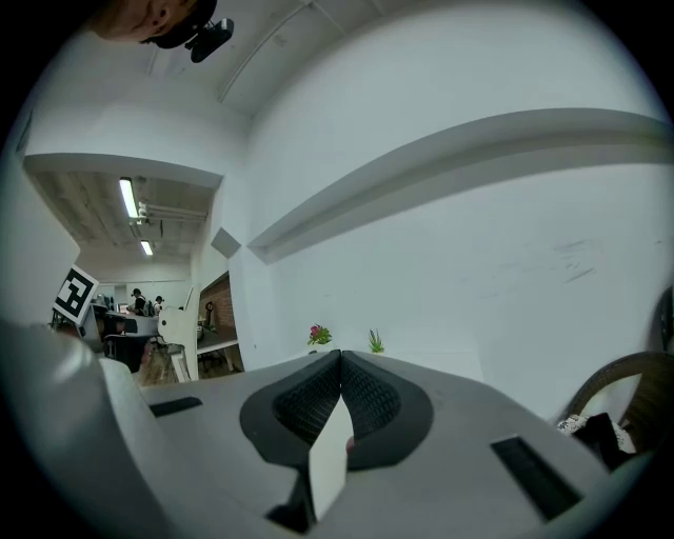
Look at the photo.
Which is the more distant of point column 294, row 157 and point column 456, row 163?
=> point column 294, row 157
i need the depth for point column 428, row 163
Report lengths in centimeters. Round it. Leave out the unit.
=> 51
Based on this photo, what's the distance between point column 294, row 157 and point column 428, row 163, in centimeters? Round it. Leave out the unit.
=> 67
Say how far point column 238, row 352 is from point column 456, row 252. Report lengths in centimeters. Round it. Leave out the unit.
=> 265
how far between point column 456, row 316 and point column 456, row 163
Report lengths in centimeters. Round it. Leave out the unit.
=> 57
